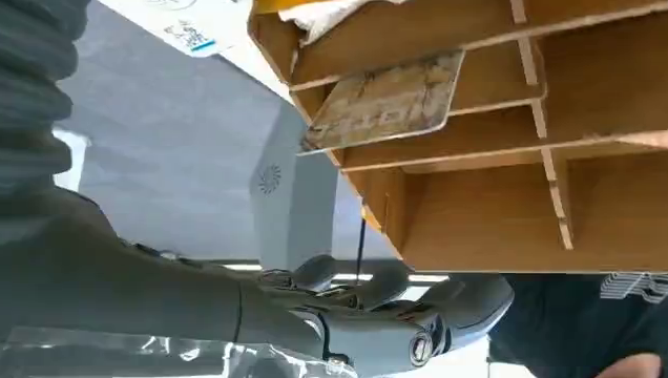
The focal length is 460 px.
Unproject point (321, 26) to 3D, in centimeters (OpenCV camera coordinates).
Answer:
(-0.5, -6.6, 18.4)

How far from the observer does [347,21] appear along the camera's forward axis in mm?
186

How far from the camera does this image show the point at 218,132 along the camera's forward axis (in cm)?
244.5

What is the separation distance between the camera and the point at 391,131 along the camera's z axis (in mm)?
136

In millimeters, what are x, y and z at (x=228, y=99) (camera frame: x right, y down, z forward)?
(-464, -400, 2061)

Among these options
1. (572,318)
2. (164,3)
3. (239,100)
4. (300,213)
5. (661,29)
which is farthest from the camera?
(239,100)

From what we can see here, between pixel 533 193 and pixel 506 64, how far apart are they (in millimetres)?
102

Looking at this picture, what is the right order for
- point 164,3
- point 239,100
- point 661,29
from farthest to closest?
point 239,100
point 164,3
point 661,29

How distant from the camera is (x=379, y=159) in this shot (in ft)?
0.71

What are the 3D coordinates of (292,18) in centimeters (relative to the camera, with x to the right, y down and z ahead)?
(-1.6, -6.8, 18.1)

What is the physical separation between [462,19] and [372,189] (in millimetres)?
117

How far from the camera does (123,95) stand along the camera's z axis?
2.14 meters

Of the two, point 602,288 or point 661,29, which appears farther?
point 602,288

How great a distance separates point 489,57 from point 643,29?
60mm

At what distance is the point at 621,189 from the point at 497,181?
0.06 m

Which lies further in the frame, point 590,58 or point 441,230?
point 441,230

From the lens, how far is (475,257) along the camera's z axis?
25.0 centimetres

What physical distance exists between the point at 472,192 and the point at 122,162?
10.447 feet

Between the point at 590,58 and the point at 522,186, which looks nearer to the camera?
the point at 590,58

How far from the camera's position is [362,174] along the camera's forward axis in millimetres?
244

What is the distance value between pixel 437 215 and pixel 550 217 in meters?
0.07

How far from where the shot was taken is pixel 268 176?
4.677 feet

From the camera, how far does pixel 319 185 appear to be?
144.6 cm
